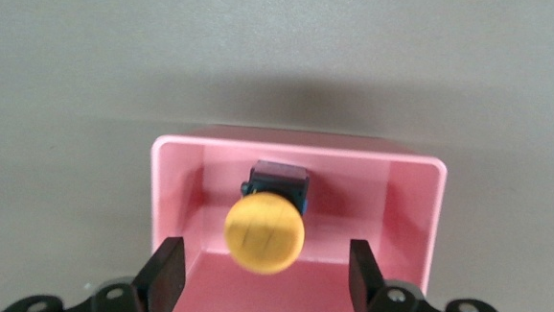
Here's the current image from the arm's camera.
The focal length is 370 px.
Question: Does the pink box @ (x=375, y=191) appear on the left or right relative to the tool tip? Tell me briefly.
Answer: Confirmed: right.

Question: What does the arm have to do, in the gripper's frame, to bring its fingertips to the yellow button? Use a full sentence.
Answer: The fingertips need to go 0.002 metres to the left, 0.009 metres up and 0.009 metres forward.

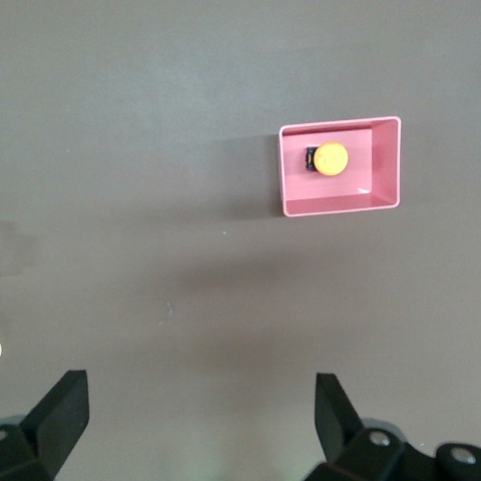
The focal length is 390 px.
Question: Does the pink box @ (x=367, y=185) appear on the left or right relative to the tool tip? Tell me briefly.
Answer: Confirmed: right.

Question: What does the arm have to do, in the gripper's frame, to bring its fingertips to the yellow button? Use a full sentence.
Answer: The fingertips need to go 0.128 metres to the right, 0.123 metres up and 0.297 metres forward.

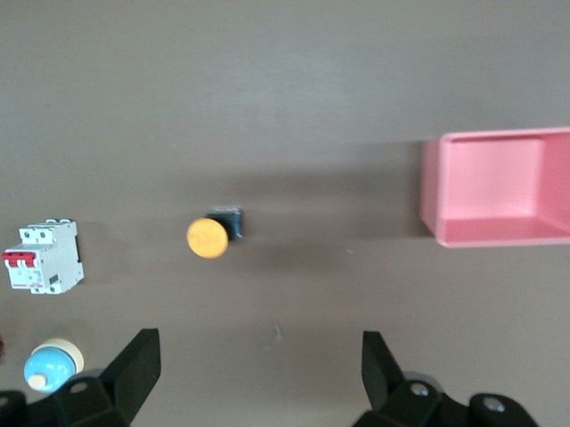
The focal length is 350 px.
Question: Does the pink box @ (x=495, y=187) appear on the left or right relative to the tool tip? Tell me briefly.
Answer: Confirmed: right.

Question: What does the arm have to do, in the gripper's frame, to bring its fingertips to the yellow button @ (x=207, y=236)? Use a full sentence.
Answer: The fingertips need to go 0.064 metres to the left, 0.020 metres up and 0.169 metres forward.

